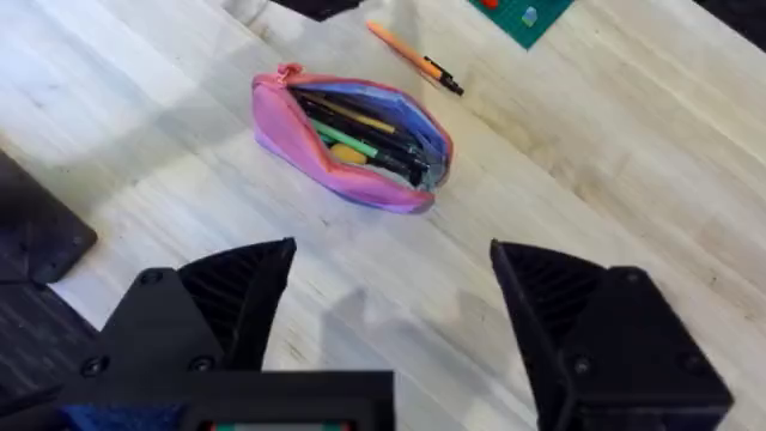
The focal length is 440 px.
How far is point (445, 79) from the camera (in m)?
0.522
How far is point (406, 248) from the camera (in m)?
0.493
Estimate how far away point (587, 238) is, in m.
0.506
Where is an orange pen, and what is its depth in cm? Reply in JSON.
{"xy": [426, 65], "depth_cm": 52.5}
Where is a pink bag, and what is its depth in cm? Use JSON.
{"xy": [285, 133], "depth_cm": 45.0}
